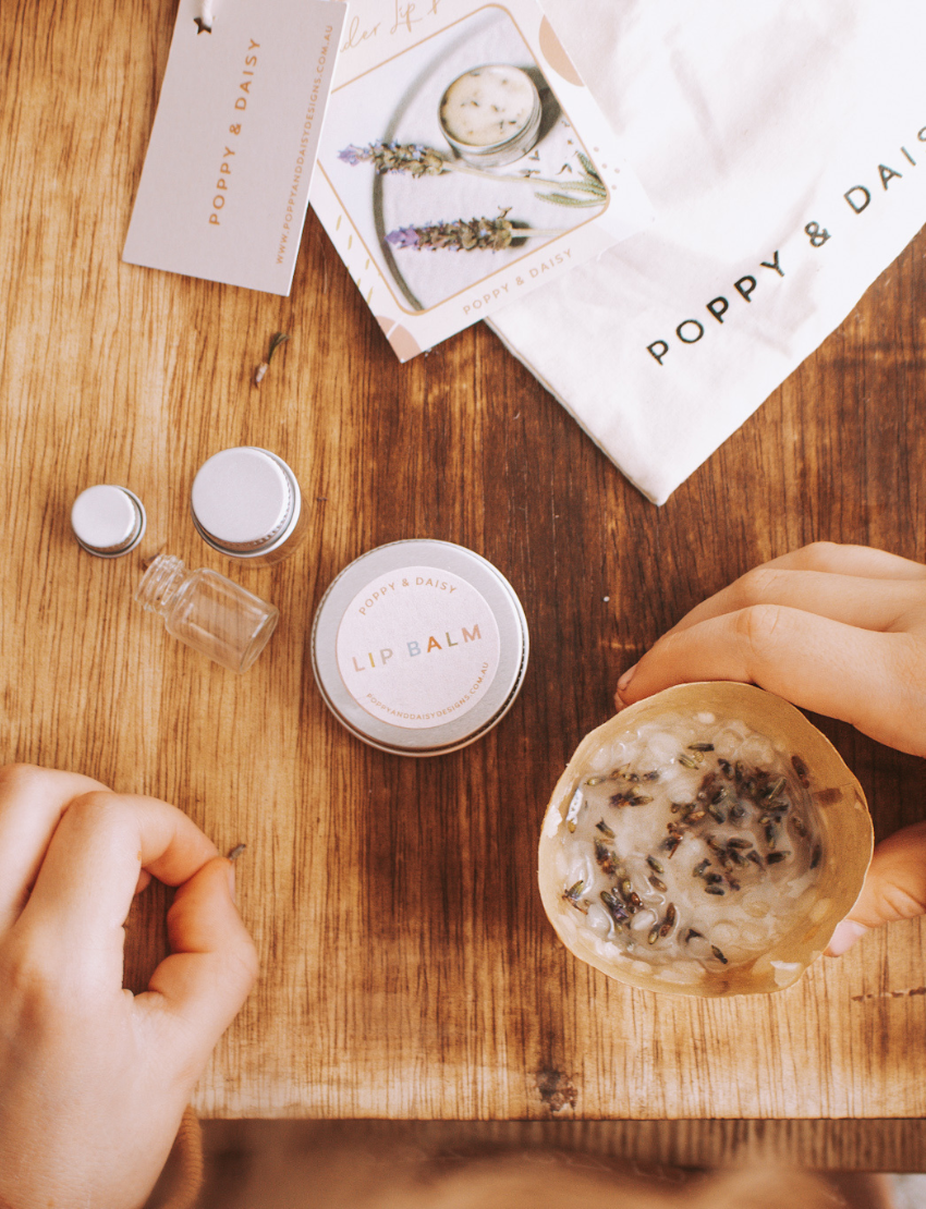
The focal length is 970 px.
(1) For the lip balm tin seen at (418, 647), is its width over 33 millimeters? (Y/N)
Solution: Y
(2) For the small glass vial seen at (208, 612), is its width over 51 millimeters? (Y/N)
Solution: N
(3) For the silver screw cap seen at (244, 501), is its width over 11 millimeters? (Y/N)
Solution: Y
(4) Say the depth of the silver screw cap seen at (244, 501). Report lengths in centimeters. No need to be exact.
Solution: roughly 23 centimeters
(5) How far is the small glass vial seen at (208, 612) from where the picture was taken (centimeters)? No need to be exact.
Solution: roughly 25 centimeters
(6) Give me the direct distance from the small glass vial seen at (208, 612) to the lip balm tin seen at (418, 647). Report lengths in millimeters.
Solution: roughly 57 millimeters
